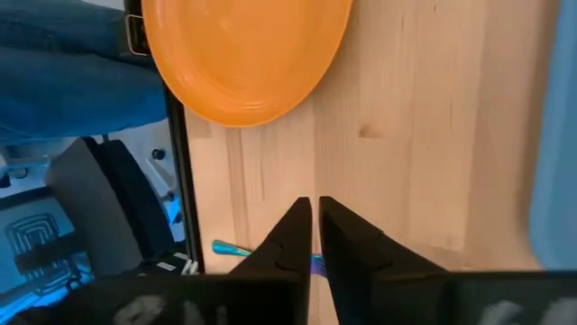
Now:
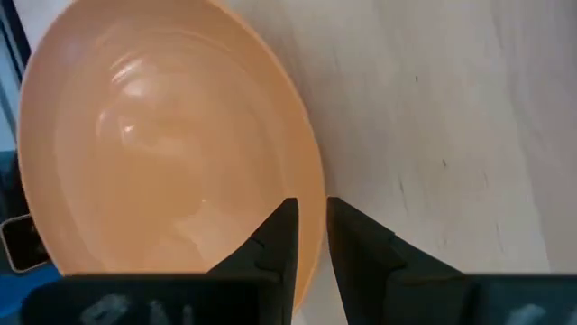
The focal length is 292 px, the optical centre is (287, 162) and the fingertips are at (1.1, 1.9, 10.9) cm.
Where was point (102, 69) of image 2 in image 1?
out of view
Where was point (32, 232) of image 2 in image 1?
[142, 30]
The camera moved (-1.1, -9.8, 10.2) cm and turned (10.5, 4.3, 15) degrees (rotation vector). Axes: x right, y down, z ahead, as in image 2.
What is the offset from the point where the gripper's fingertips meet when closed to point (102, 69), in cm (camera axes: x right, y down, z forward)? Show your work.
Same point in image 1: out of view, so can't triangulate
Depth by eye ~ 20.9 cm
Right of the camera ~ -13.5 cm
Down from the camera ~ -6.7 cm
From the fingertips = (right, down, depth) - fingertips = (-13.5, -6.7, 20.9) - (1.1, 1.9, 10.9) = (-14.6, -8.6, 10.0) cm
Between the fingers? no
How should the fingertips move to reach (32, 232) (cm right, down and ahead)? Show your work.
Same point in image 1: (142, 30)
Lens distortion: small
With the camera's turn undone = (142, 30) rotated by (-10.5, -4.3, -15) degrees = (100, 129)
Disparity in y = 129 - 232 = -103 px
Pixels from centre = 129 - 162 = -33 px
Depth = (focal length * move down - pixels from centre * move ahead) / disparity = (292 * (-9.8) - (-33) * 10.2) / (-103) = (-2861.6 - (-336.6)) / (-103) = -2525 / (-103) = 24.5 cm
Right of the camera ~ -21.8 cm
Down from the camera ~ 6.0 cm
From the fingertips = (right, down, depth) - fingertips = (-21.8, 6.0, 24.5) - (1.1, 1.9, 10.9) = (-22.9, 4.1, 13.6) cm
Between the fingers? no
